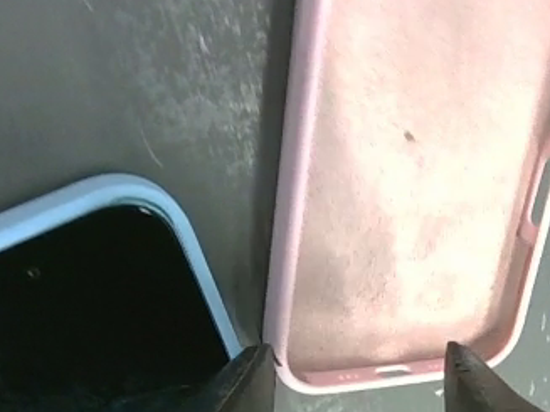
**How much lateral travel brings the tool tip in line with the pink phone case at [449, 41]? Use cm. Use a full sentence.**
The arm's lateral step to align the jaws with the pink phone case at [449, 41] is 2.2 cm to the right.

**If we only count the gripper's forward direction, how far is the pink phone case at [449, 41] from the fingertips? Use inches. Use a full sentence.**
The gripper's remaining advance to be level with the pink phone case at [449, 41] is 2.4 in.

